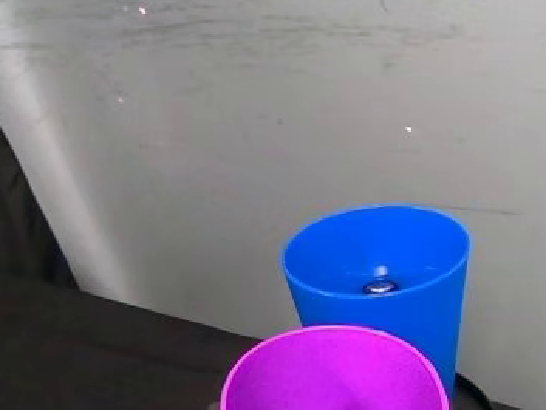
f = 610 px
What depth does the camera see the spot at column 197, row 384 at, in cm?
41.7
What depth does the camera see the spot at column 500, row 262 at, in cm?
65.7
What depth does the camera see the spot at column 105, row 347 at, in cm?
47.3
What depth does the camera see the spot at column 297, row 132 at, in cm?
70.9
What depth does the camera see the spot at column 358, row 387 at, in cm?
15.5
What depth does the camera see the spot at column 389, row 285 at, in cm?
22.4
